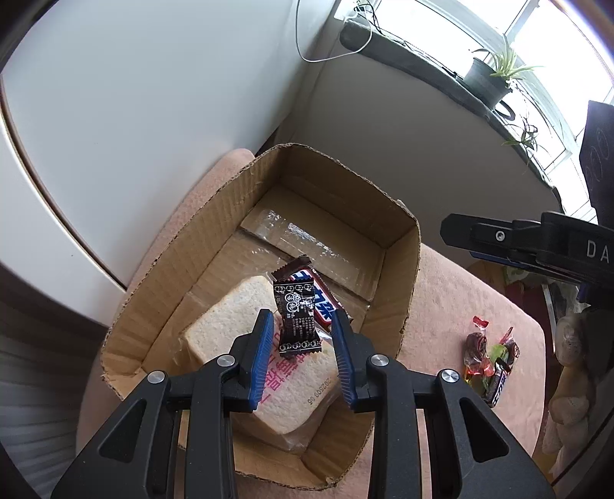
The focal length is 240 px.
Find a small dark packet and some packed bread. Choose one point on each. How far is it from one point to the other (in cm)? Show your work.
Small dark packet: pixel (299, 336), depth ≈ 14.7 cm
Packed bread: pixel (299, 382), depth ≈ 14.1 cm
Difference across the image ≈ 3.1 cm
Depth difference = 14.7 - 14.1 = 0.6 cm
Distance = √(difference across the image² + depth difference²) = √(3.1² + 0.6²) = 3.2 cm
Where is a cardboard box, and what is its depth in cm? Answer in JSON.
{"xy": [295, 201], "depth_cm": 25.9}
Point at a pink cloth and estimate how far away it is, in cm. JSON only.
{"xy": [448, 295], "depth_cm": 27.9}
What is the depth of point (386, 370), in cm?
7.0
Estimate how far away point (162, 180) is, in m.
0.180
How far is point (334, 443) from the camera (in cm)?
13.2
